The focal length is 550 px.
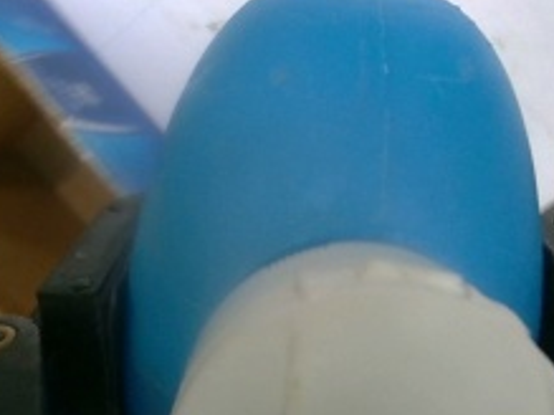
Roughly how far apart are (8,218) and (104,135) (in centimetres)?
11.0

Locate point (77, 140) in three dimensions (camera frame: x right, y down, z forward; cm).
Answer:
(-9.1, -3.0, 24.6)

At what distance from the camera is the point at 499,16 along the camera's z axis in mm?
391

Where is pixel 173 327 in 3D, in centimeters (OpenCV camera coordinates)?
(-1.4, 1.6, 7.3)

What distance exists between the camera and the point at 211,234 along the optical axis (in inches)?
2.86

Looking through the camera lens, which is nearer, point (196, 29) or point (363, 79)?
point (363, 79)

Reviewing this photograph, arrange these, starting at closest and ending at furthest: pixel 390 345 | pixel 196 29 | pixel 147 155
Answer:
pixel 390 345, pixel 147 155, pixel 196 29

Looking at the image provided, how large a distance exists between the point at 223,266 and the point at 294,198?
13 mm

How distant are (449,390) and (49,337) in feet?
0.170

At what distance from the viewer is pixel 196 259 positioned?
0.239ft

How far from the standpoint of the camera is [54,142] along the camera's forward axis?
0.408 m

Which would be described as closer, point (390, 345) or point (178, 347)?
point (390, 345)

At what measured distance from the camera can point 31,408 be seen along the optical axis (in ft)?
0.188

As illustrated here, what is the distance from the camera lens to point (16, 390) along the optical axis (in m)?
0.060

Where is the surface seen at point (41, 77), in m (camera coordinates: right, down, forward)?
(-0.113, -0.063, 0.258)

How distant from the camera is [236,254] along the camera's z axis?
2.77 inches

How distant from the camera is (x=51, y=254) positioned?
1.175 ft

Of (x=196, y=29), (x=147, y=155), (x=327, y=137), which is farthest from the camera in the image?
(x=196, y=29)

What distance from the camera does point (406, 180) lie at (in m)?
0.071

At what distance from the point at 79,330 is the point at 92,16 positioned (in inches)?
14.55

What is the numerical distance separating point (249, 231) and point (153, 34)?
0.358 meters

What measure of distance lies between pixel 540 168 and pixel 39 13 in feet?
1.197

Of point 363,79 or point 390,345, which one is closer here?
point 390,345
